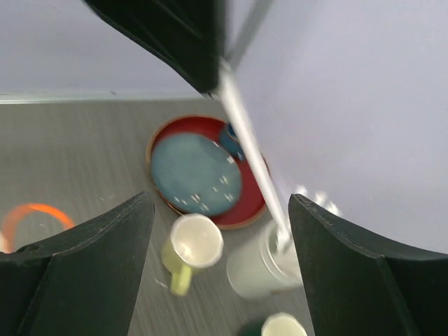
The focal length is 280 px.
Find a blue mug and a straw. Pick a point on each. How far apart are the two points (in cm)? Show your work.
Blue mug: at (229, 141), depth ≈ 65.2 cm
Straw: at (229, 94), depth ≈ 16.7 cm
Difference in the image plane ≈ 1.8 cm
Depth difference = 65.2 − 16.7 = 48.5 cm
Straight-line distance = √(difference in the image plane² + depth difference²) = √(1.8² + 48.5²) = 48.5 cm
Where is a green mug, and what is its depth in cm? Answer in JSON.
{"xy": [282, 323], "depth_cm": 41.3}
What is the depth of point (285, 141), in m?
0.687
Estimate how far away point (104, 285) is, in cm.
9.0
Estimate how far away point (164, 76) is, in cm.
73.8
